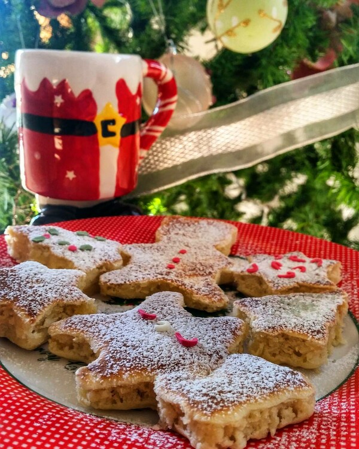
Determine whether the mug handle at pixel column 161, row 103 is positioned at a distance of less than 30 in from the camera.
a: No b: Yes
b: Yes
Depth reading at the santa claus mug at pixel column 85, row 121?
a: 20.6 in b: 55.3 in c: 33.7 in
a: 20.6 in
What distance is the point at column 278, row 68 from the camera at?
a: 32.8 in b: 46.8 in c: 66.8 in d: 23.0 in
d: 23.0 in
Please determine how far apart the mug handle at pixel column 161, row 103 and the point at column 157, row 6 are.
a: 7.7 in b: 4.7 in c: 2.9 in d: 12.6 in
c: 2.9 in
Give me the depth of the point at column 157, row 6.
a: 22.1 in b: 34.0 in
a: 22.1 in
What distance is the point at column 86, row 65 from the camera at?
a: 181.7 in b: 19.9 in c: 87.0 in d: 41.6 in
b: 19.9 in
